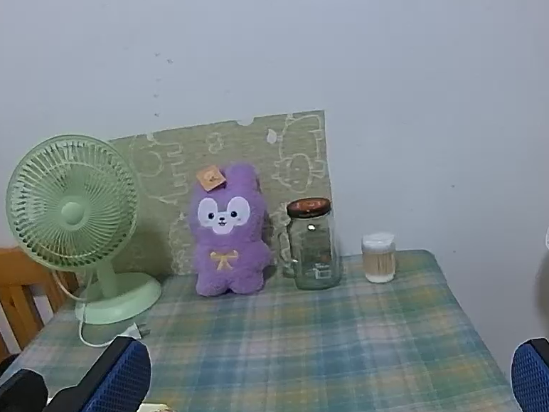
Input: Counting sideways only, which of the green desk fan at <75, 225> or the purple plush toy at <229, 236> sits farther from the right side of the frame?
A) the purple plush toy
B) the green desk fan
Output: B)
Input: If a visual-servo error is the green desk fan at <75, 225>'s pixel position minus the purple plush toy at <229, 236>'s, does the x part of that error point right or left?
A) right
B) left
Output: B)
